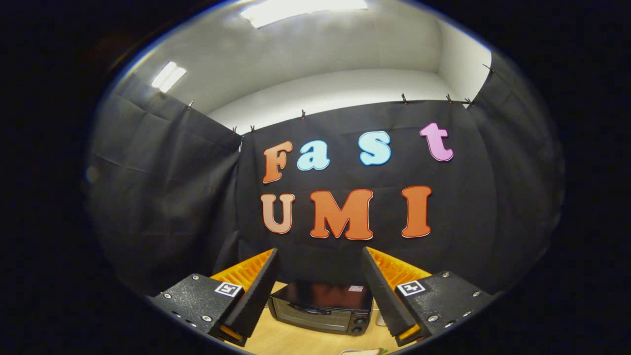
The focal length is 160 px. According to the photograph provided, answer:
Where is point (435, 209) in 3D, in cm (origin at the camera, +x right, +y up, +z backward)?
(54.4, -13.7, -62.1)

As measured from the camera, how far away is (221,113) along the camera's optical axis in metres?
2.345

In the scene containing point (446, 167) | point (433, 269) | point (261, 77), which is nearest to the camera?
point (433, 269)

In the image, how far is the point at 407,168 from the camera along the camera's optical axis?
72.6 centimetres

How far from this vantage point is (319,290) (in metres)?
0.533

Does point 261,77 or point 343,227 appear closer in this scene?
point 343,227

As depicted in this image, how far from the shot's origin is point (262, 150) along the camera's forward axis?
1152 mm

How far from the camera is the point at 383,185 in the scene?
0.753 m

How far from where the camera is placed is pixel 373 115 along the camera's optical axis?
2.884ft

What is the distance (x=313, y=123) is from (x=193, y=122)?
891 millimetres

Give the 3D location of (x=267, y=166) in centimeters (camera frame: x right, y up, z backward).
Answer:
(-36.8, 13.8, -108.2)

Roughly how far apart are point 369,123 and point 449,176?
574 mm

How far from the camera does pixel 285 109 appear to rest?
5.912ft

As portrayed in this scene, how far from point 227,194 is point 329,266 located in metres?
0.905

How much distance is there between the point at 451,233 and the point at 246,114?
2.744 m

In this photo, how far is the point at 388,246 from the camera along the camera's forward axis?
666 mm

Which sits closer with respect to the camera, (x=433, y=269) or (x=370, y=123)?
(x=433, y=269)
